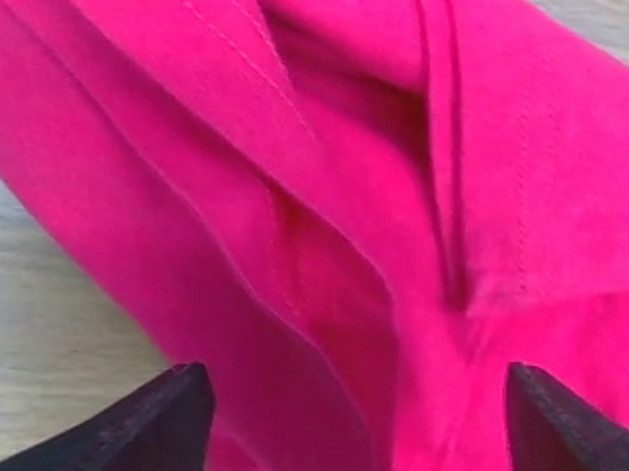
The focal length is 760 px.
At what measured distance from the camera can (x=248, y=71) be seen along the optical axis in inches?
5.72

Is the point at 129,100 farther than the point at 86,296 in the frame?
No

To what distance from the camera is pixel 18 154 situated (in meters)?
0.150

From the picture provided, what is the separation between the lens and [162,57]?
0.139 metres

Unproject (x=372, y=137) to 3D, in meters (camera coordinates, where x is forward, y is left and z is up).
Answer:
(0.177, -0.014, 0.022)

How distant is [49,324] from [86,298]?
0.034 ft

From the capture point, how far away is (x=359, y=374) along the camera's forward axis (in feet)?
0.571

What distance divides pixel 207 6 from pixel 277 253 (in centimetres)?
4.9

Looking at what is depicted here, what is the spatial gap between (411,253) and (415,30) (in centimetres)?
5.0

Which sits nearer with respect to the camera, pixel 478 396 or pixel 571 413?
pixel 571 413

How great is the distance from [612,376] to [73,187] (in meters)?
0.148

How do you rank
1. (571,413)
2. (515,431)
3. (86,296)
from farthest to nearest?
(86,296) > (515,431) > (571,413)

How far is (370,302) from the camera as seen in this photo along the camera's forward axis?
17.1 cm

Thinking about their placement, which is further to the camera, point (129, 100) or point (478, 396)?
point (478, 396)

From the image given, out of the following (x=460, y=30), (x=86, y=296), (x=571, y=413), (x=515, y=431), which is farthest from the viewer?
(x=86, y=296)

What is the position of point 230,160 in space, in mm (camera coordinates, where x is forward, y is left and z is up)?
(152, 16, 14)

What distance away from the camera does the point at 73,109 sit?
149 millimetres

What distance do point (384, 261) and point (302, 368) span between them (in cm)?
3.1

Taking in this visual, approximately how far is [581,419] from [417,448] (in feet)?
0.266

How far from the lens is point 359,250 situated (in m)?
0.166

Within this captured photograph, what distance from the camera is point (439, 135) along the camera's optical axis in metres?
0.168

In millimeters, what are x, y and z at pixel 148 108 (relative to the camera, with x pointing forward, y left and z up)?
(146, 30, 23)

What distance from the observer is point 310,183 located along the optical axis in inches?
6.00
